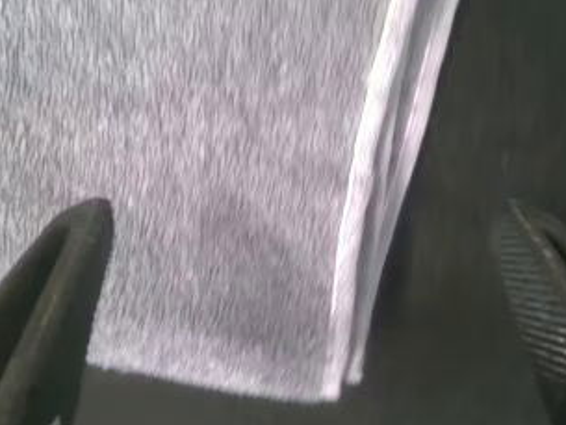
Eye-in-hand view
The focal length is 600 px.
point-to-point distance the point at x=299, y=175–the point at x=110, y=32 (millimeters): 62
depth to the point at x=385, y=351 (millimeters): 190
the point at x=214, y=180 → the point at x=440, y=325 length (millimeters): 82
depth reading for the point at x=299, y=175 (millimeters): 168
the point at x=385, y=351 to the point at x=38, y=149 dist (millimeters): 121
